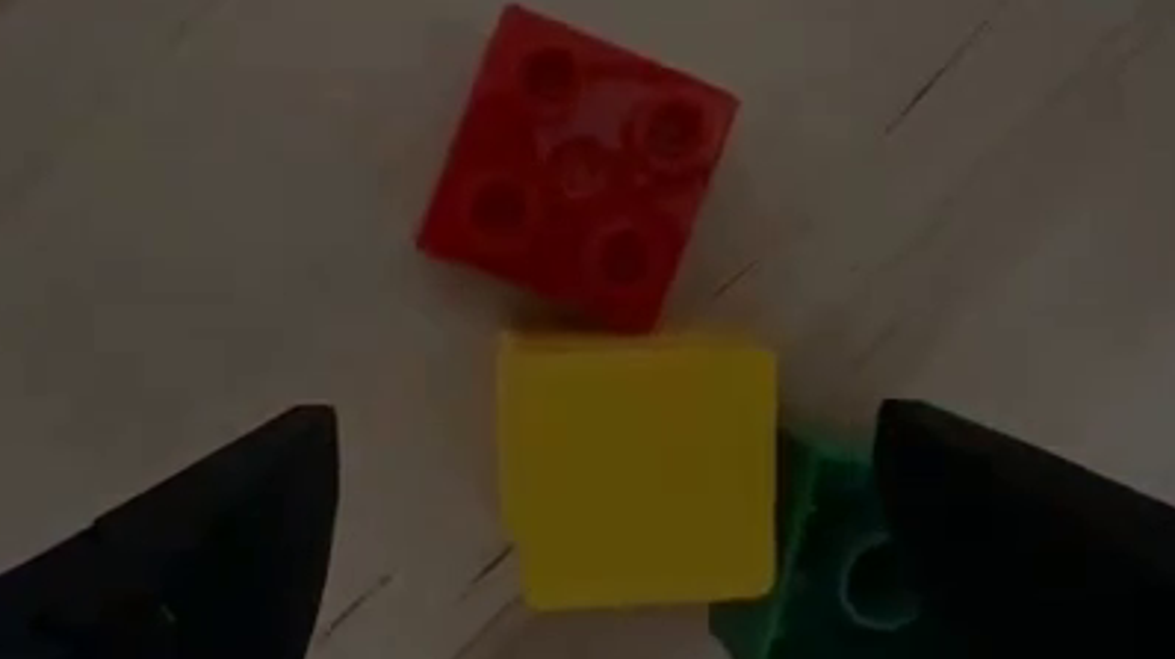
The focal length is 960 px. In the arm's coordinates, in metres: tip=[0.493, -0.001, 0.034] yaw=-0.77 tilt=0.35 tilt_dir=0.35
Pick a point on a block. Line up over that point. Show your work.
Block: at (594, 131)
Where the gripper would land: (614, 443)
Gap right in the image ~ -0.002 m
Gap up in the image ~ 0.036 m
Image right, in the arm's axes = (cos(yaw), sin(yaw)) = (cos(-0.77), sin(-0.77)) = (0.718, -0.696)
Image up, in the arm's axes = (-sin(yaw), cos(yaw)) = (0.696, 0.718)
Move = gap right * image right + gap up * image up = -0.002 * (0.718, -0.696) + 0.036 * (0.696, 0.718) = (0.024, 0.027) m
Target = tip + move = (0.493, -0.001) + (0.024, 0.027) = (0.517, 0.026) m
Distance to move = sqrt(0.024**2 + 0.027**2) = 0.036 m
Lined up before moving (within 0.02 m)? 0.036 >= 0.02, so no
